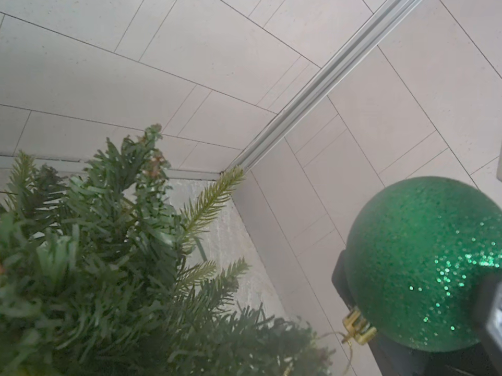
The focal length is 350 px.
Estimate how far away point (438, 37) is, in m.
0.611
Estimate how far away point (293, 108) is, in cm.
72.8
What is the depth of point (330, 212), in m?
0.736
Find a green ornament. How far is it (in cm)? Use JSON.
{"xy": [430, 234], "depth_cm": 10.6}
